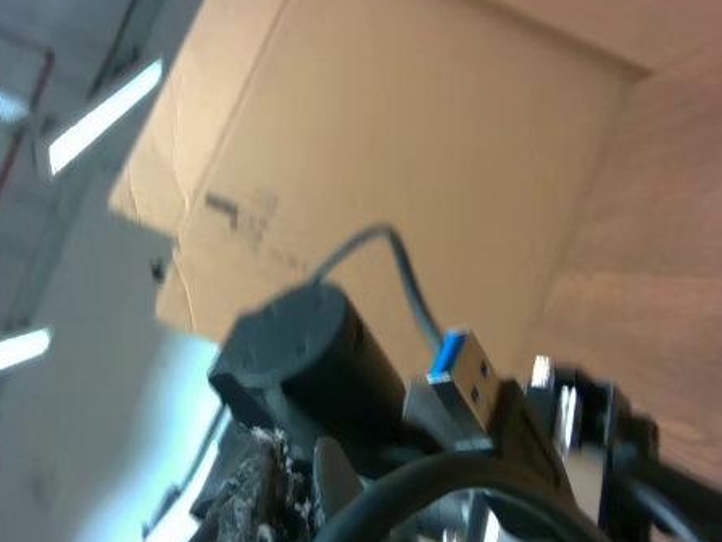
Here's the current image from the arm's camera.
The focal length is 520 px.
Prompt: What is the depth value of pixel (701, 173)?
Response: The camera is 0.724 m from pixel (701, 173).

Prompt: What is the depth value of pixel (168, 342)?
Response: The camera is 3.374 m from pixel (168, 342).

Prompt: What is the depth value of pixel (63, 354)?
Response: The camera is 3.306 m from pixel (63, 354).

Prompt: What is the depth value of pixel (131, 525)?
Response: The camera is 3.323 m from pixel (131, 525).

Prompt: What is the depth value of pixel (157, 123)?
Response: The camera is 0.930 m from pixel (157, 123).

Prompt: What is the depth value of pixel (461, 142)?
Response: The camera is 1.014 m from pixel (461, 142).

